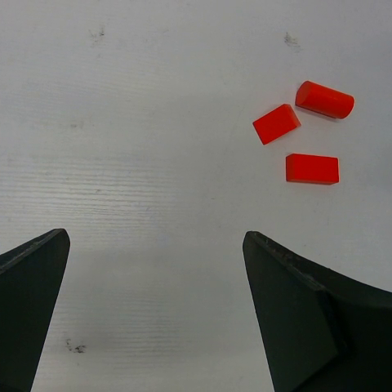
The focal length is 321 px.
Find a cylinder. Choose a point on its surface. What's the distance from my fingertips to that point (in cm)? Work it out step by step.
Where the fingertips would meet: pixel (155, 237), depth ≈ 14.9 cm
Cylinder: pixel (324, 100), depth ≈ 30.4 cm
Forward = object depth − fingertip depth = 30.4 − 14.9 = 15.5 cm
Right of the fingertips ≈ 15.6 cm
Down from the fingertips ≈ -11.4 cm
Total distance = √(forward² + right² + down²) = √(15.5² + 15.6² + (-11.4)²) = 24.8 cm
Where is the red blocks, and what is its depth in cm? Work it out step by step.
Location: (312, 168)
Edges: (286, 167), (338, 170)
Size in pixels = √((338 − 286)² + (170 − 167)²) = 52 px
Physical size ≈ 5.2 cm
Distance from the camera = focal length × physical size ÷ size in pixels = 321 × 5.2 ÷ 52 = 32.1 cm
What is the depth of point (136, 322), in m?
0.267
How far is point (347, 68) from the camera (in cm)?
33.9
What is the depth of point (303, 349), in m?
0.087
